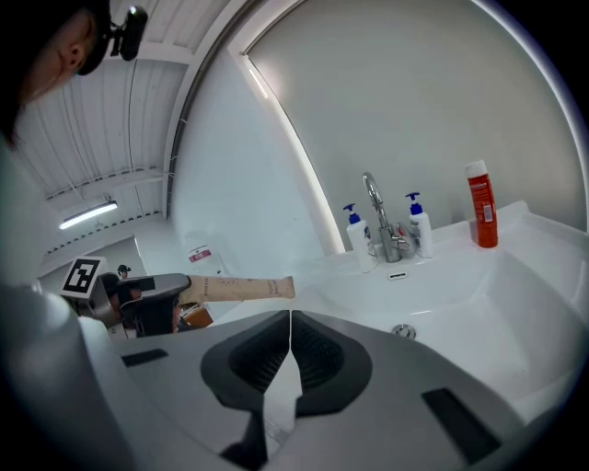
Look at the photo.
### i need the depth for point x=260, y=154
In cm, please.
The distance from the camera to point x=260, y=154 is 61.0 cm.

### Which is nearer to the camera, would you say: point x=241, y=213 or point x=341, y=186?
Between point x=241, y=213 and point x=341, y=186, the one closer to the camera is point x=341, y=186.

### 200 cm: is point x=234, y=171 farther than that from the camera?
Nope.

### How far is point x=234, y=171 to point x=241, y=213? In cm, please.
The Euclidean distance from point x=234, y=171 to point x=241, y=213 measures 26.5 cm.

### What's the distance between point x=402, y=130 and point x=260, y=154? In cm, please.
Taking depth into account, point x=402, y=130 and point x=260, y=154 are 62.7 cm apart.

